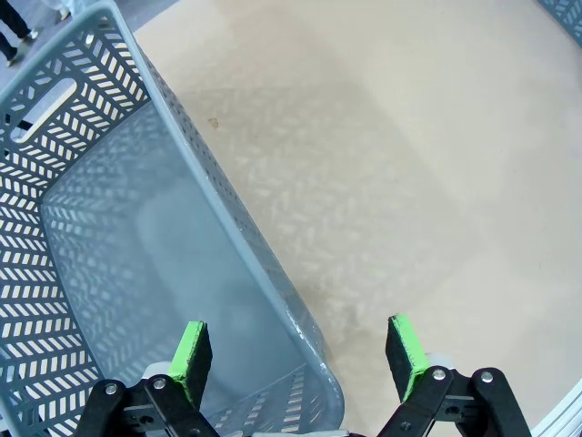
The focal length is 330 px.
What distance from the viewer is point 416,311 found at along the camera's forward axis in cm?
23.3

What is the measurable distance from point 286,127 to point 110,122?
0.578 feet

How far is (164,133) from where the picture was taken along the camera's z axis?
280 mm

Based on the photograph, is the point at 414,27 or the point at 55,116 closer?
the point at 55,116

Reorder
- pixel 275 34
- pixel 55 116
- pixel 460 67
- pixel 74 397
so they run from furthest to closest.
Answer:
pixel 275 34, pixel 460 67, pixel 55 116, pixel 74 397

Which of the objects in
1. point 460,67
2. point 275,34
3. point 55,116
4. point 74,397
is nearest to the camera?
point 74,397

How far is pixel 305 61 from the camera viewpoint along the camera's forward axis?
28.0cm

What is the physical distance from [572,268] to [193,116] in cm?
37.8

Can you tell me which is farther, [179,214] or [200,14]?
[200,14]

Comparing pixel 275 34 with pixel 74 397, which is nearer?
pixel 74 397

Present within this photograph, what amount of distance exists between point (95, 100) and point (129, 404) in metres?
0.266

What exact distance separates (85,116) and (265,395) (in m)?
0.286

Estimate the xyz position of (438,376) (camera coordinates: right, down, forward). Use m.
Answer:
(0.047, 0.049, 0.089)

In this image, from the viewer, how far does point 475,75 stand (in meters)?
0.257

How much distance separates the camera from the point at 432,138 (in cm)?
25.3

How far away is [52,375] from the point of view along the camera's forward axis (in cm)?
19.6

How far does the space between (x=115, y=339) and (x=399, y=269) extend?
252mm

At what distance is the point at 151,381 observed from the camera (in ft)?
0.300

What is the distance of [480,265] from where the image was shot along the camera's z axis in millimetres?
231

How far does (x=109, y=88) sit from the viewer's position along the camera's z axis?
0.815ft

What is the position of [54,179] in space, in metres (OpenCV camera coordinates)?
(-0.255, -0.044, 0.290)

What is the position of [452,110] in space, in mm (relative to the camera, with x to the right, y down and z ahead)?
(143, -97, 255)

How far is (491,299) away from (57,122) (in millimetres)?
404
